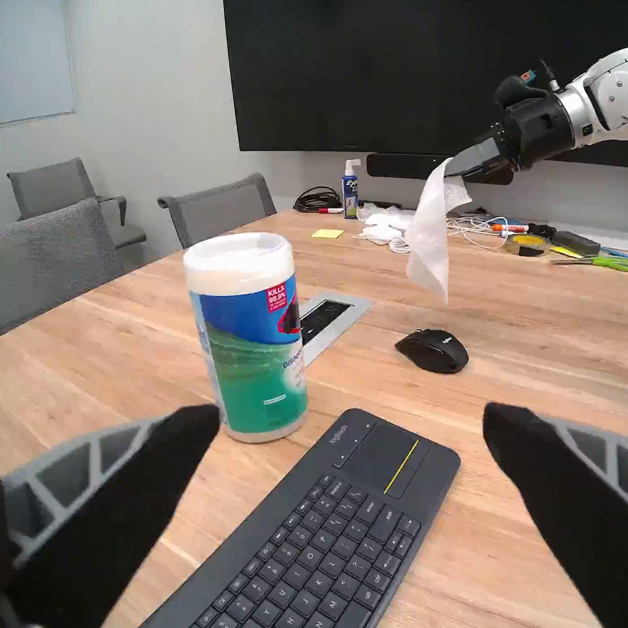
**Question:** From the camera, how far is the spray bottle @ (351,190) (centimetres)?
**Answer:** Depth: 128.4 centimetres.

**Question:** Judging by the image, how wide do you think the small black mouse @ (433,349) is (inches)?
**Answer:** Around 3.3 inches, I'd say.

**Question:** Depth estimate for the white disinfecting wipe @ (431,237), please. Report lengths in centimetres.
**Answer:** Close to 49.0 centimetres.

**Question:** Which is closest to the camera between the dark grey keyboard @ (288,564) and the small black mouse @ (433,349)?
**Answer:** That would be the dark grey keyboard.

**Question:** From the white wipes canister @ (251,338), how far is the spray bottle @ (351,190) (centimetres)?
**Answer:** I'd say 100.3 centimetres.

